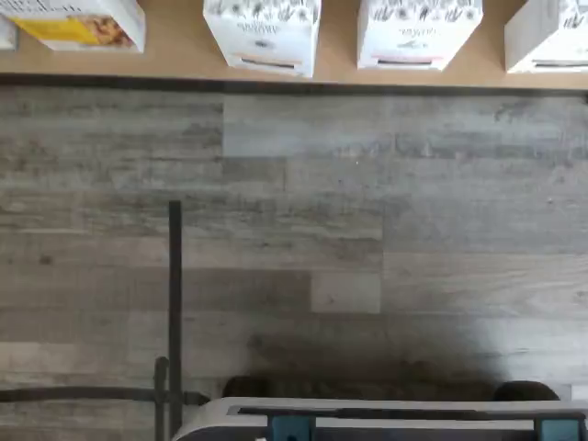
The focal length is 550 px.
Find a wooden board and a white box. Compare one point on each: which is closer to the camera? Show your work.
Wooden board: pixel (182, 50), depth: about 77.8 cm
White box: pixel (270, 36), depth: about 63.7 cm
Comparison: 63.7 < 77.8
Answer: white box
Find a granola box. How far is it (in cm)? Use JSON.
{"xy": [68, 25], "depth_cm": 68.0}
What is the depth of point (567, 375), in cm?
82.2
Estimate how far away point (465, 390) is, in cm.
82.4
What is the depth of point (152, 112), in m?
0.852
